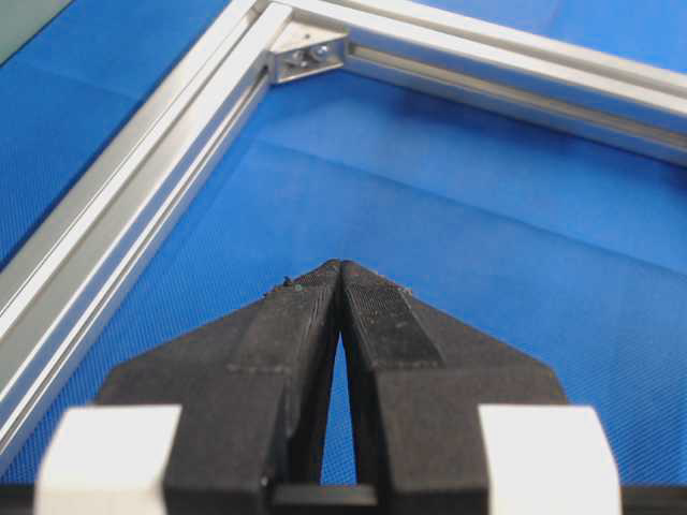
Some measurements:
The distance from the camera to the surface at (125, 451) is 2.6 in.
Measured from the camera, the surface at (471, 238) is 10.9 in away.
The surface at (379, 29) appears at a camera distance of 12.4 in.
For the surface at (62, 374) versus the surface at (186, 43), closer to the camera is the surface at (62, 374).
The distance between the camera and the surface at (69, 20) comes out to 14.0 in.
